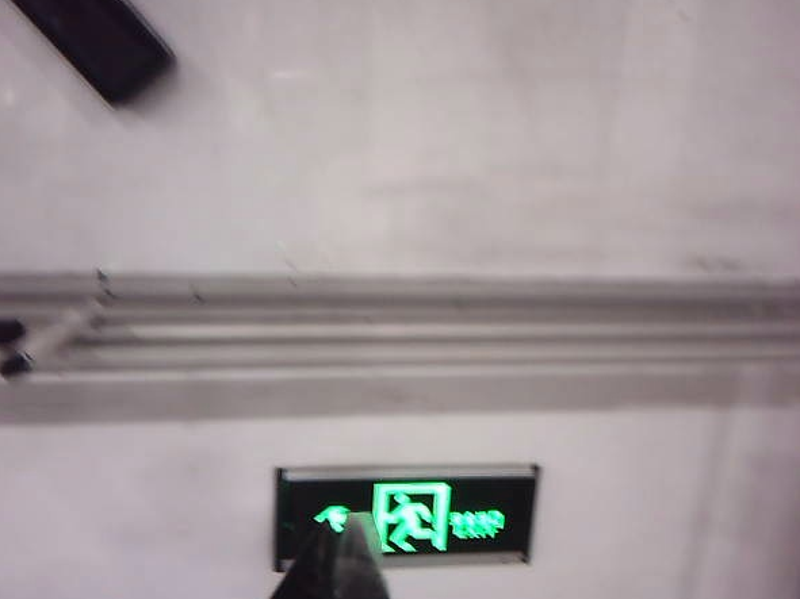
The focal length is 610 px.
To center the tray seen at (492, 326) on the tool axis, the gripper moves 8.2 cm to the right and 19.5 cm down.
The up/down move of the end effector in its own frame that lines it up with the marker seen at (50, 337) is 13.4 cm down.
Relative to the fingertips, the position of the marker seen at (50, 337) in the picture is higher.
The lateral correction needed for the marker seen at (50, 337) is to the left.
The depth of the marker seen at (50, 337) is 37.0 cm.
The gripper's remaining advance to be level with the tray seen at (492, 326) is 34.0 cm.
